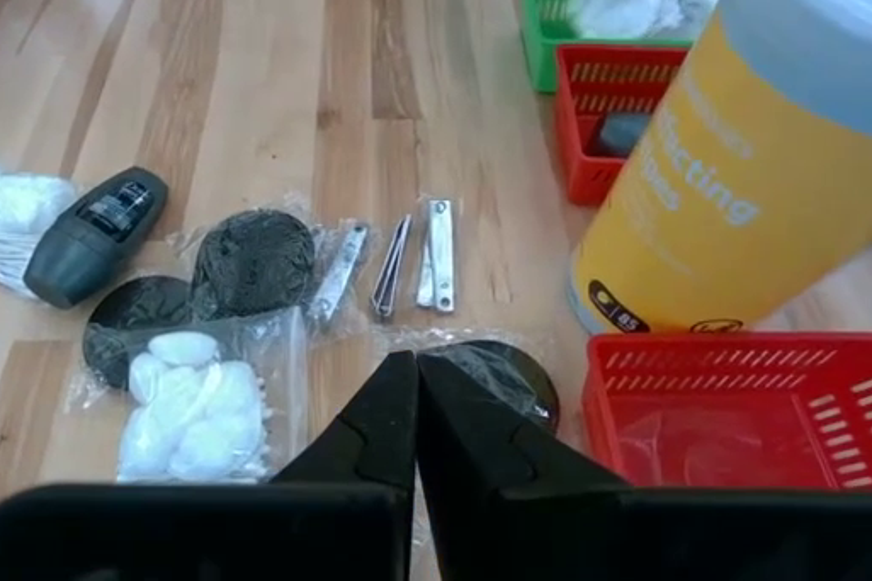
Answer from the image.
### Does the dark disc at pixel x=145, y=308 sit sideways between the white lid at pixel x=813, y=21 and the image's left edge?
yes

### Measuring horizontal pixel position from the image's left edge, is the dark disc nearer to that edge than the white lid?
yes

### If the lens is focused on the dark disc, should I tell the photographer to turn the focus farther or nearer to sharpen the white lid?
nearer

